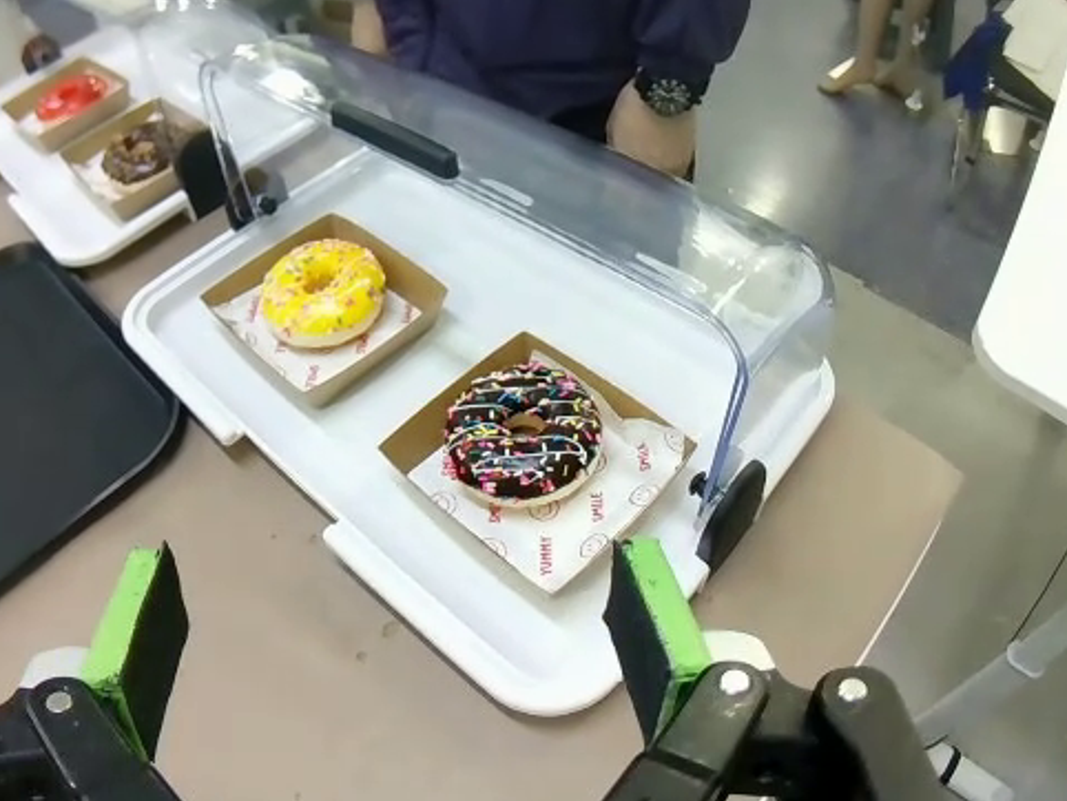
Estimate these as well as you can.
Prompt: At what distance from the camera does the square brown cardboard holder at (408, 279) appear (millimeters)? Return JSON.
Response: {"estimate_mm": 583}

Prompt: Along the viewing direction, how far away is the sprinkled chocolate donut at (525, 425) (millimeters)? Return JSON.
Response: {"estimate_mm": 461}

Prompt: From this photo, how wide is the sprinkled chocolate donut at (525, 425) (millimeters)? Return JSON.
Response: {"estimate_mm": 92}

